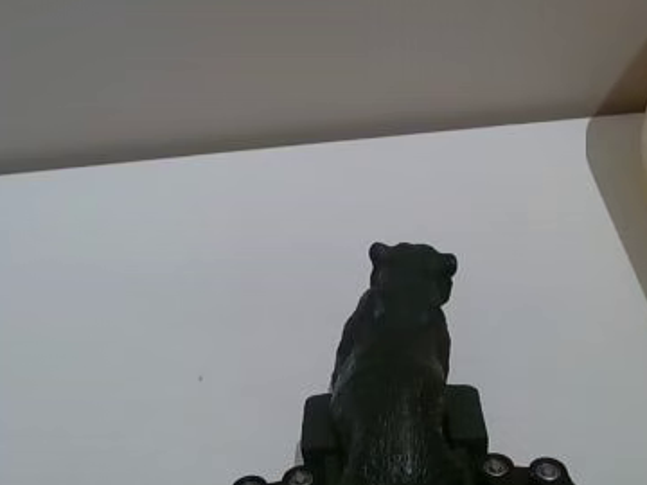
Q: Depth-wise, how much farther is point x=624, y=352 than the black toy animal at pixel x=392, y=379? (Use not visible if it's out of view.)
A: Point x=624, y=352 sits 5.0 centimetres further back.
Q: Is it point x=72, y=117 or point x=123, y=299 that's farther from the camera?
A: Point x=72, y=117 lies farther out.
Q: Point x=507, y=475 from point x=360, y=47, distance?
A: About 15.4 centimetres apart.
